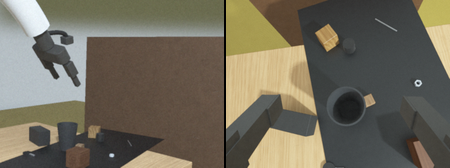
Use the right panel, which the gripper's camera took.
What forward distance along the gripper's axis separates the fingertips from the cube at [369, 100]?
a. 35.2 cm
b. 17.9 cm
b. 17.9 cm
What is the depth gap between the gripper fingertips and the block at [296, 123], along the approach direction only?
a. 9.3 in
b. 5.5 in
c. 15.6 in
b. 5.5 in
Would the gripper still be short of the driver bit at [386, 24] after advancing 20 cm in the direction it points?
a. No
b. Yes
b. Yes
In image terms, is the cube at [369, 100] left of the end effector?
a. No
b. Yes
a. No
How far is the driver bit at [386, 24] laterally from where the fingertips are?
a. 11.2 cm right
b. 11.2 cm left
a. 11.2 cm right
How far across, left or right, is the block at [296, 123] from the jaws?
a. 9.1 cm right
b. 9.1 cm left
b. 9.1 cm left
